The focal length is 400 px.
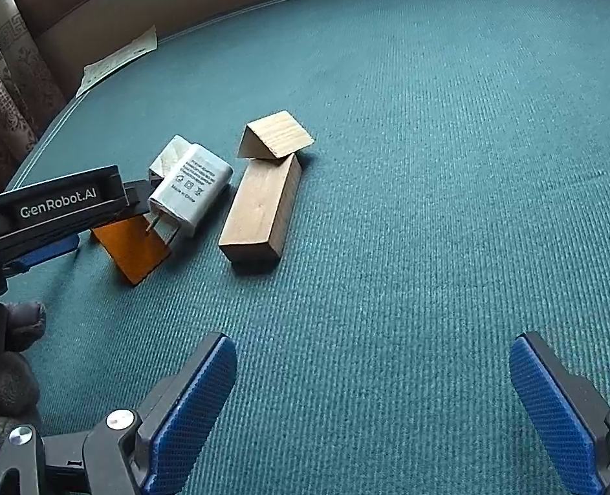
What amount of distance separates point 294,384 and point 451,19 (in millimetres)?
308

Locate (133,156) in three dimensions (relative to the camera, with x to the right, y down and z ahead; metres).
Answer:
(-0.144, -0.072, 0.302)

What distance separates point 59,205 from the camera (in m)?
0.134

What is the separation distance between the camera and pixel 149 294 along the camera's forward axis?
20.1 cm

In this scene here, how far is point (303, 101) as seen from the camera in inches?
10.34

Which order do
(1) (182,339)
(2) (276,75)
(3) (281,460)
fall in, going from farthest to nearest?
(2) (276,75), (1) (182,339), (3) (281,460)

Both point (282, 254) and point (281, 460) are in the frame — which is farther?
point (282, 254)

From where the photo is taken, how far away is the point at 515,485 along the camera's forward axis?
9.6 centimetres

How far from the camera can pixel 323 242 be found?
0.182 meters

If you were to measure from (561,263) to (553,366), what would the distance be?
6.7cm

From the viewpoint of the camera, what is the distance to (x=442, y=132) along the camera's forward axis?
0.650 ft

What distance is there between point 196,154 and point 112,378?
12.6cm

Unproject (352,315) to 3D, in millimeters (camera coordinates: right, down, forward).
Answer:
(18, 27, 154)

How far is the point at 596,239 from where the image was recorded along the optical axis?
0.132m

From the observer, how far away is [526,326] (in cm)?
12.5

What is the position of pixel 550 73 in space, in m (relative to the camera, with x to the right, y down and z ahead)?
(0.153, -0.112, 0.202)

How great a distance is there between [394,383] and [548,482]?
0.211 ft

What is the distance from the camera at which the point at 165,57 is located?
44.3cm

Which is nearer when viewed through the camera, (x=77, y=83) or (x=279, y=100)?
(x=279, y=100)

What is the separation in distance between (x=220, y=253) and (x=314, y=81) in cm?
15.4

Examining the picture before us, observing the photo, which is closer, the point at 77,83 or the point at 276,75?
the point at 276,75

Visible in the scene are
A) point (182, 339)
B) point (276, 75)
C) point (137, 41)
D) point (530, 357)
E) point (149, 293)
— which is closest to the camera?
point (530, 357)

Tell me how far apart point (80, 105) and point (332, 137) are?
1.393 feet
